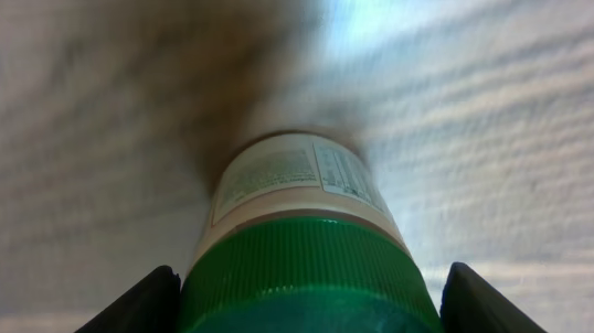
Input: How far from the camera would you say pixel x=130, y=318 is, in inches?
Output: 2.6 inches
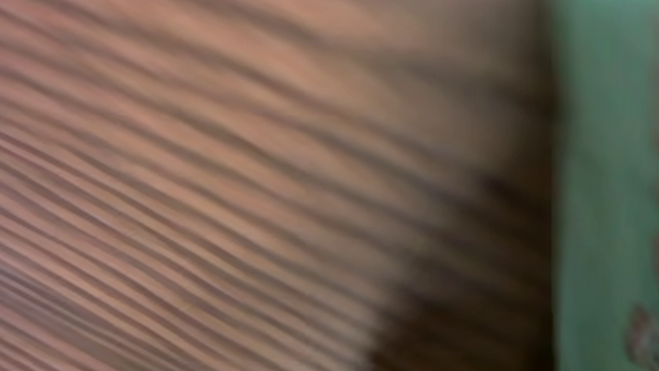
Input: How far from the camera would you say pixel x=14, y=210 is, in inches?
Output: 5.7 inches
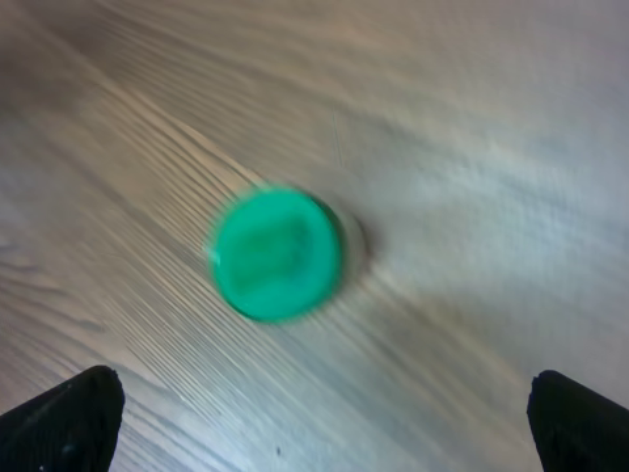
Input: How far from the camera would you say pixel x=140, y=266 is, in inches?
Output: 12.7 inches
